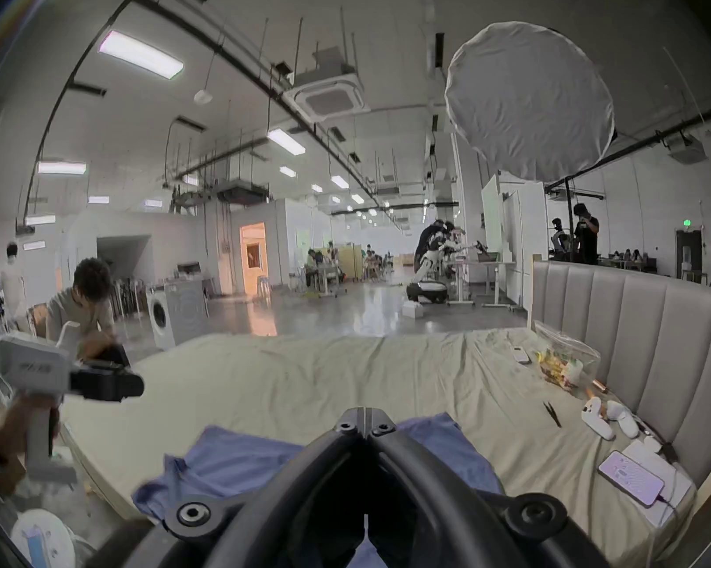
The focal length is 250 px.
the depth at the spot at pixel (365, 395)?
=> 67.9 cm.
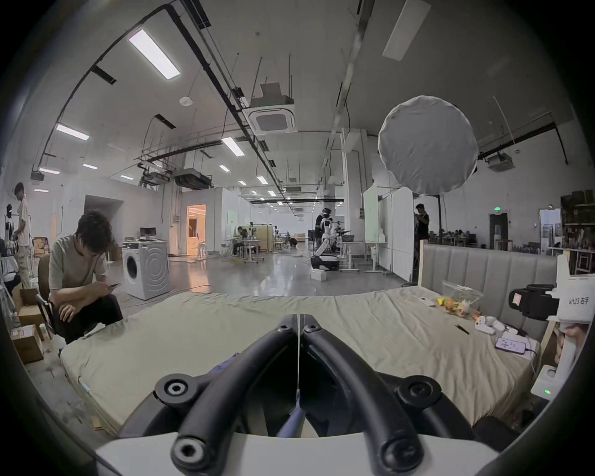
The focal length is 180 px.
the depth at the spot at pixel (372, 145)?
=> 627.6 cm.
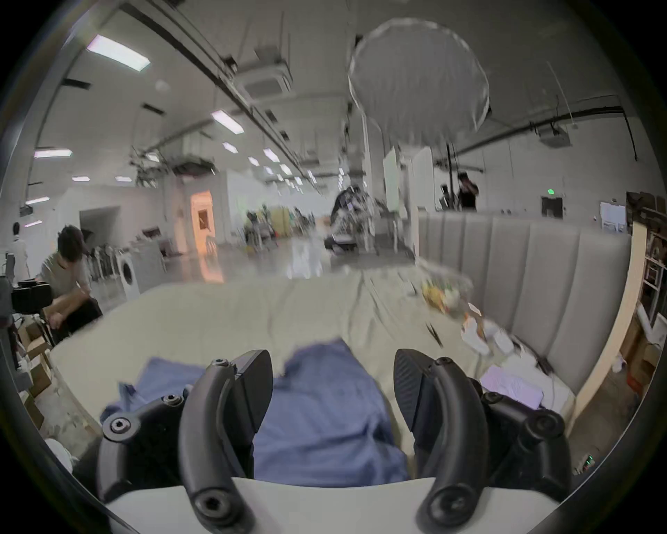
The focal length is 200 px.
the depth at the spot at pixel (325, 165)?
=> 720.5 cm.
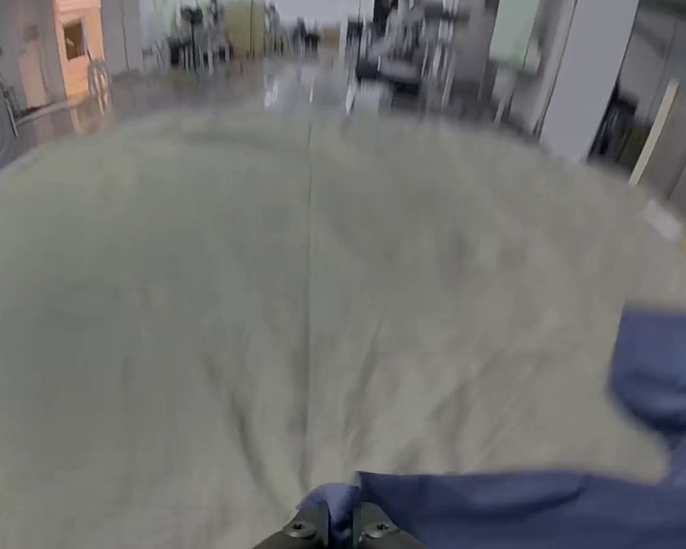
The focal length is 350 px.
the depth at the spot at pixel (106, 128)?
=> 73.7 cm.
